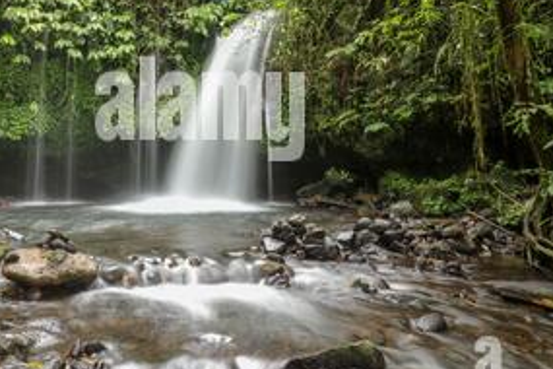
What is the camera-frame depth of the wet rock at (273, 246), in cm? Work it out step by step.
Opposite edges: (261, 244), (285, 246)
Physical size across the view ≈ 24.8 cm
Size in pixels = √((285 − 261)² + (246 − 244)²) = 24 px
Focal length ≈ 540 px
Depth = focal length × physical size / size in pixels = 540 × 24.8 / 24 = 558.0 cm
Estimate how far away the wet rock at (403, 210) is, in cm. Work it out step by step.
Opposite edges: (389, 210), (416, 210)
Physical size across the view ≈ 34.5 cm
Size in pixels = 416 − 389 = 27 px
Depth = focal length × physical size / size in pixels = 540 × 34.5 / 27 = 690.0 cm
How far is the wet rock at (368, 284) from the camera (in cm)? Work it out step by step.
Opposite edges: (351, 284), (390, 286)
Physical size across the view ≈ 31.5 cm
Size in pixels = √((390 − 351)² + (286 − 284)²) = 39 px
Depth = focal length × physical size / size in pixels = 540 × 31.5 / 39 = 436.2 cm
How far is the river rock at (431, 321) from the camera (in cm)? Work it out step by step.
Opposite edges: (410, 322), (447, 322)
Physical size across the view ≈ 24.6 cm
Size in pixels = 447 − 410 = 37 px
Depth = focal length × physical size / size in pixels = 540 × 24.6 / 37 = 359.0 cm
